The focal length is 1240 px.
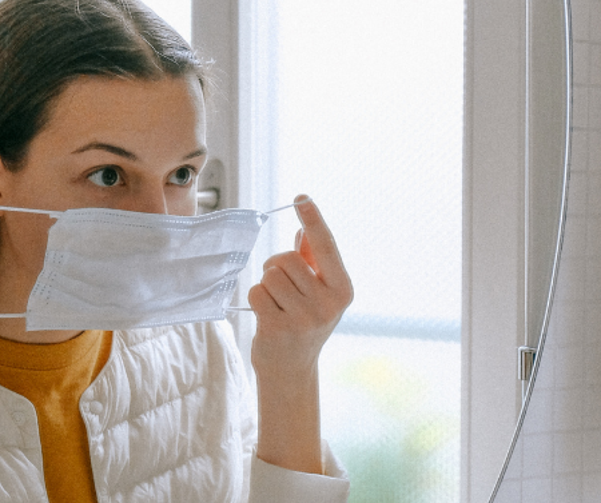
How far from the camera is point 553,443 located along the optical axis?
933mm

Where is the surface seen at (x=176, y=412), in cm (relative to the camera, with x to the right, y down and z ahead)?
(-7, 10, 73)

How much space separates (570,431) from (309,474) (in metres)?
0.26

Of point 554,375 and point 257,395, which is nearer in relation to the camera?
point 257,395

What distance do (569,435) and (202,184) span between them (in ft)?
1.27

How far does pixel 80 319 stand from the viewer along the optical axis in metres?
0.67

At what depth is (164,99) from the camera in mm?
699

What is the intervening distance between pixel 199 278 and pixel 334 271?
110 mm

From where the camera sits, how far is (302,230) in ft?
2.53

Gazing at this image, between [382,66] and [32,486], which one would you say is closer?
[32,486]

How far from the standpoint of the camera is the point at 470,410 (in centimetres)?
88

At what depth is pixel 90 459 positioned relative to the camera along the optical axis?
696 mm

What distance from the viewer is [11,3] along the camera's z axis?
664 millimetres

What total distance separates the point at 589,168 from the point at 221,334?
1.11ft

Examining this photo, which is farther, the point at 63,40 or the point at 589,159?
the point at 589,159

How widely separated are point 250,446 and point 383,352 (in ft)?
0.39

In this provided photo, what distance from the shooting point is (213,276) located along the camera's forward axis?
0.72m

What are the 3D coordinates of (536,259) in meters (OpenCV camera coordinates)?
(0.17, 0.01, 0.91)

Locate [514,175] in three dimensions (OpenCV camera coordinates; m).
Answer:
(0.15, -0.05, 0.89)

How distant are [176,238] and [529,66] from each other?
33cm

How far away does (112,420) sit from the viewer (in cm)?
70
